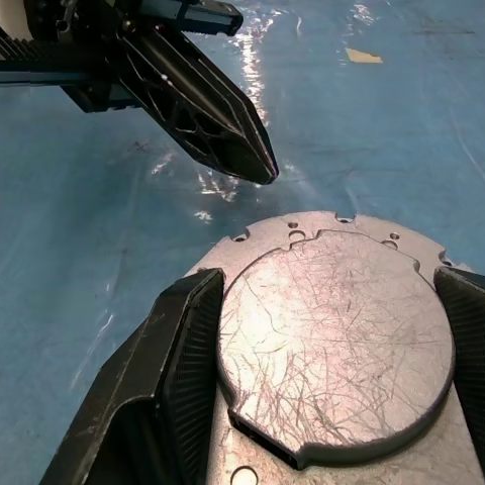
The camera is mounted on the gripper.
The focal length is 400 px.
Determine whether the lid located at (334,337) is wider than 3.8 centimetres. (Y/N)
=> Y.
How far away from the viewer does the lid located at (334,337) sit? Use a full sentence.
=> In this image, the depth of the lid located at (334,337) is roughly 8.3 centimetres.
